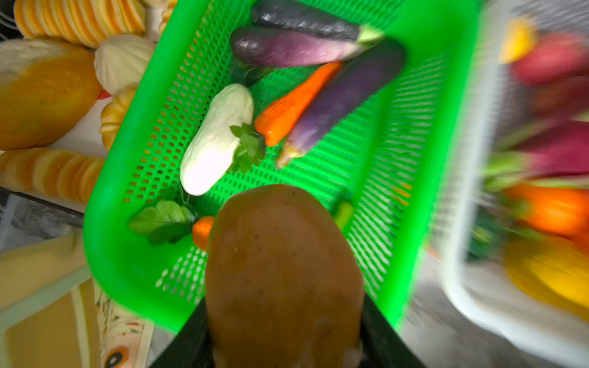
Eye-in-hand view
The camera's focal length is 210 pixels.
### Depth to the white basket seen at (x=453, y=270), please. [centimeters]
16.0 centimeters.

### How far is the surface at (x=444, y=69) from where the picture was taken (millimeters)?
198 millimeters.

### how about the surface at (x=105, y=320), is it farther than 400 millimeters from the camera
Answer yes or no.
No.

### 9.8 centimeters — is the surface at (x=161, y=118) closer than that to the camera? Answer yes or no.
No.

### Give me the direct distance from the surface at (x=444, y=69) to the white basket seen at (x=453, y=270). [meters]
0.170 meters.

